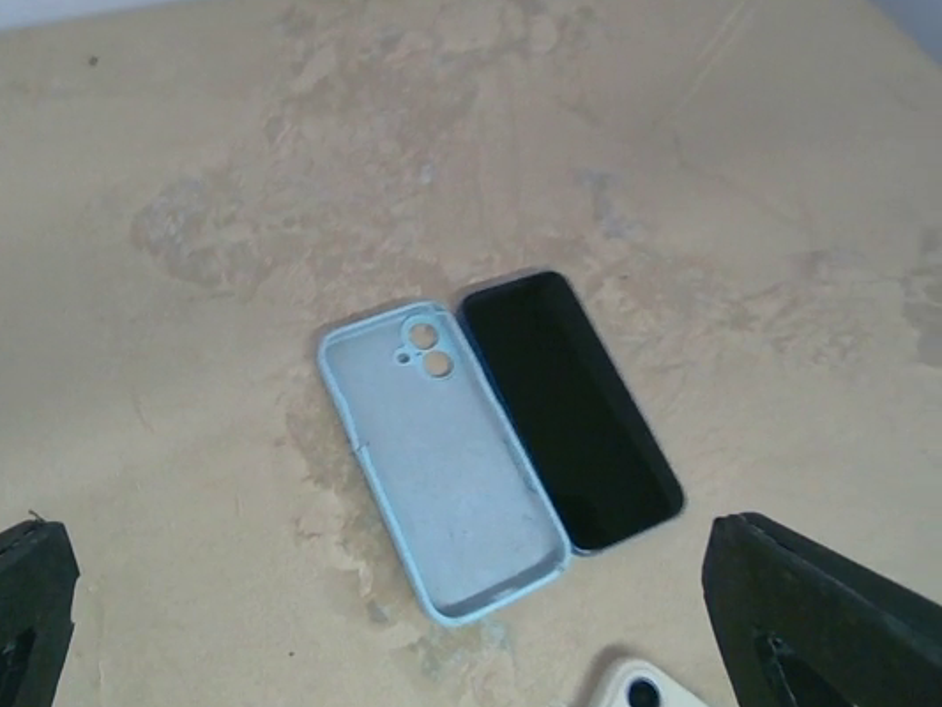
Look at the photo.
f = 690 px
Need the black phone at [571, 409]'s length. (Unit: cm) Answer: about 14.9cm
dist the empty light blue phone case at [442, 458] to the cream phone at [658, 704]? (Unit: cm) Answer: about 14.5cm
